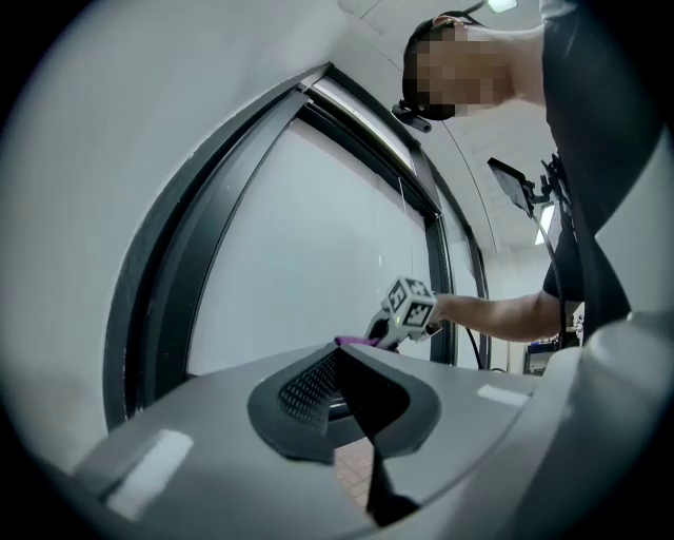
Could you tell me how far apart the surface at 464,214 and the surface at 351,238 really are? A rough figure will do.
roughly 2484 millimeters

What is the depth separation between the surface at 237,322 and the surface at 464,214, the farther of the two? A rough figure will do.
roughly 1688 millimeters

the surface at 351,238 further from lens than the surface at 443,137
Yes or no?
no

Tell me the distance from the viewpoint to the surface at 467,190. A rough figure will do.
roughly 1527 millimeters

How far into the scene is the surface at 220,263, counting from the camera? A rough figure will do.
roughly 217 millimeters

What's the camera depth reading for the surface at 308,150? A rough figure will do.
roughly 367 millimeters

